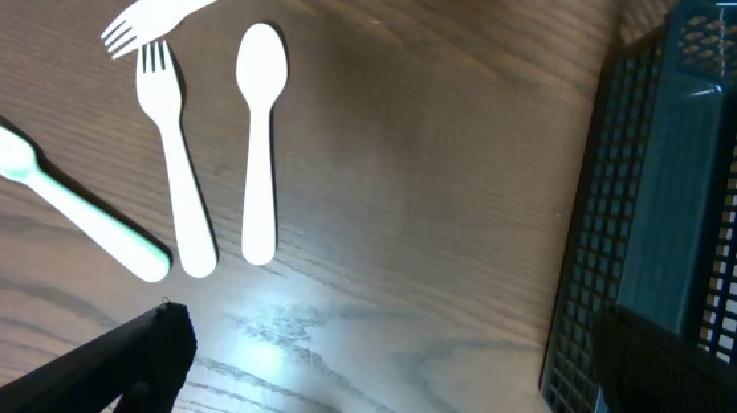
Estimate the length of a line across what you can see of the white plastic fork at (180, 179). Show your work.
Physical size ~ 16.1 cm
Edge pixels: (147, 45), (204, 275)
Apparent size = sqrt((204 - 147)**2 + (275 - 45)**2) = 237 px
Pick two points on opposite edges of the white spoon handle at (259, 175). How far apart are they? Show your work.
Physical size ~ 10.7 cm
Edge pixels: (259, 110), (259, 265)
Apparent size = 265 - 110 = 155 px
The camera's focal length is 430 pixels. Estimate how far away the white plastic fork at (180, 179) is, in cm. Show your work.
Depth = focal length * physical size / apparent size = 430 * 16.1 / 237 = 29.2 cm
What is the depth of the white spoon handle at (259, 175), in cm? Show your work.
Depth = focal length * physical size / apparent size = 430 * 10.7 / 155 = 29.7 cm
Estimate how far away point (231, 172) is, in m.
0.296
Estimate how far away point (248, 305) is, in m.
0.297
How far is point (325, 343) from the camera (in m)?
0.303
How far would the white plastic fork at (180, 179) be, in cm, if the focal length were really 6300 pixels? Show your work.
Depth = focal length * physical size / apparent size = 6300 * 16.1 / 237 = 428.0 cm
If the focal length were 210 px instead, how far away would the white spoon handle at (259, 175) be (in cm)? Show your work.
Depth = focal length * physical size / apparent size = 210 * 10.7 / 155 = 14.5 cm
